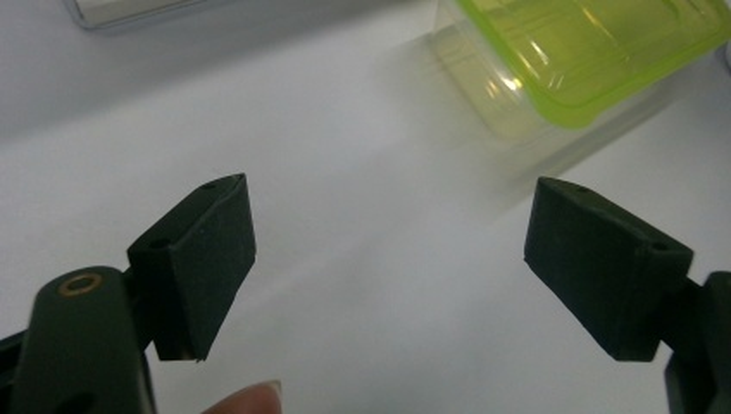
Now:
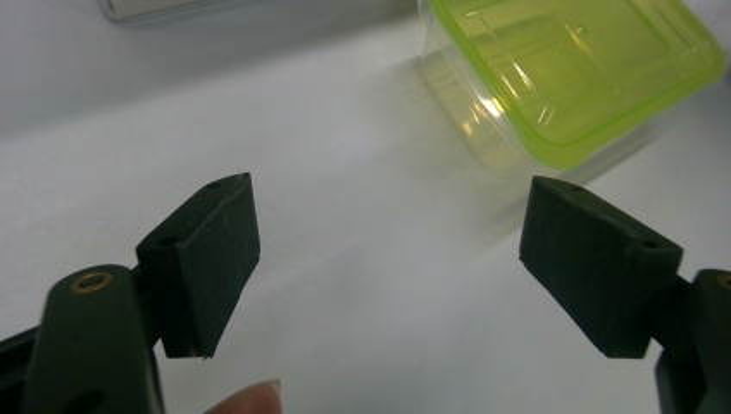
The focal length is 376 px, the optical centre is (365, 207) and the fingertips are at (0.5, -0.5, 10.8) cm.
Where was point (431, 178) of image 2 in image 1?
[442, 152]
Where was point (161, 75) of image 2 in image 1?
[139, 78]
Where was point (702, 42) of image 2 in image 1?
[710, 4]
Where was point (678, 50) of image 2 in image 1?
[686, 14]
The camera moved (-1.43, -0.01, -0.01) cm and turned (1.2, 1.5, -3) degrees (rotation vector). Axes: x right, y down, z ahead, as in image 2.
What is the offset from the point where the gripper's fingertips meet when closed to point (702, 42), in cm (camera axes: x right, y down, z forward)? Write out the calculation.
Same point in image 1: (710, 4)
Lens distortion: small
Without the rotation = (710, 4) rotated by (-1.2, -1.5, 3) degrees = (698, 36)
Disparity in y = 36 - 42 = -6 px, too small to triangulate
Depth ≈ 20.5 cm
Right of the camera ≈ 18.5 cm
Down from the camera ≈ -9.1 cm
Offset = (right, down, depth) - fingertips = (18.5, -9.1, 20.5) - (0.5, -0.5, 10.8) = (18.0, -8.6, 9.7) cm
Would closing now pinch that exact spot? no
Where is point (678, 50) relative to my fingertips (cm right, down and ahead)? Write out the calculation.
Same point in image 1: (686, 14)
Lens distortion: small
Without the rotation = (686, 14) rotated by (-1.2, -1.5, 3) degrees = (675, 44)
Disparity in y = 44 - 50 = -6 px, too small to triangulate
Depth ≈ 20.7 cm
Right of the camera ≈ 17.4 cm
Down from the camera ≈ -8.7 cm
Offset = (right, down, depth) - fingertips = (17.4, -8.7, 20.7) - (0.5, -0.5, 10.8) = (16.9, -8.2, 9.9) cm
Would closing now pinch that exact spot? no
